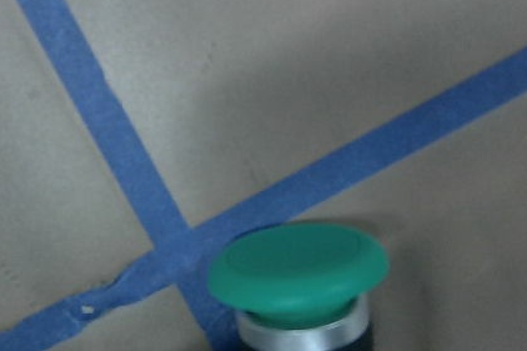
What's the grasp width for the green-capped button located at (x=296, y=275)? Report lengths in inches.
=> 1.5
